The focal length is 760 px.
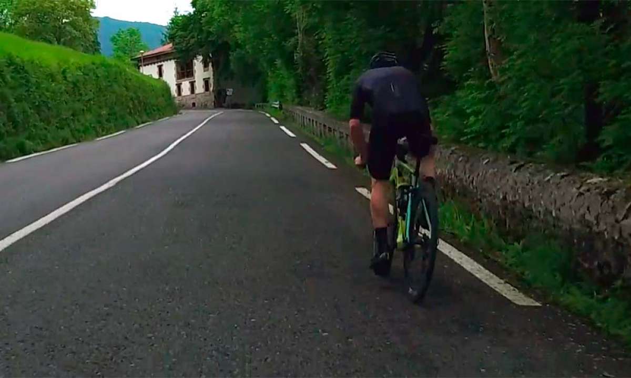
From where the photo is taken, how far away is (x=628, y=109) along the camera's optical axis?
6.68 m

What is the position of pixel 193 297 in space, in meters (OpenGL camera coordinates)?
(-0.88, -0.79, -5.48)

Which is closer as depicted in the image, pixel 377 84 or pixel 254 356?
pixel 254 356

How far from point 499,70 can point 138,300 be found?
5.60 meters

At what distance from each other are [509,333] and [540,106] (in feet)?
12.8

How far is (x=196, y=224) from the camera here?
858 cm

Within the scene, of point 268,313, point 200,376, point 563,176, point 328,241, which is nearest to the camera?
point 200,376

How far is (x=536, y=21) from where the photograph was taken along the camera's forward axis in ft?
27.3

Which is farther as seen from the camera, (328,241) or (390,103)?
(328,241)

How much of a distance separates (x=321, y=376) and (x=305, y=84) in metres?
34.7

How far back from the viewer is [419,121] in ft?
18.1

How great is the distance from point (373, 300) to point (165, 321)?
149 cm

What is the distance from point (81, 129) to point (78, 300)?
22.9m

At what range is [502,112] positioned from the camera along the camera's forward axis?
30.5 ft

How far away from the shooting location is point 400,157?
5.80 metres

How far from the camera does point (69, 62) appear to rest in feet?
93.5

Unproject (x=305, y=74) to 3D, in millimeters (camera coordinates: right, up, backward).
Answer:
(-477, 5628, -37031)

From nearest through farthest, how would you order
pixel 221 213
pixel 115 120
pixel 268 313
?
pixel 268 313, pixel 221 213, pixel 115 120

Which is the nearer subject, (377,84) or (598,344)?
(598,344)

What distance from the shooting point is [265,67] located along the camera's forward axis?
60688 mm

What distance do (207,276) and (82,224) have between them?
9.88 feet

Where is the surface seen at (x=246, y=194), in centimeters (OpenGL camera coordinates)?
(-102, -8, -1116)

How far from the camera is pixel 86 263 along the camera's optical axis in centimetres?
661
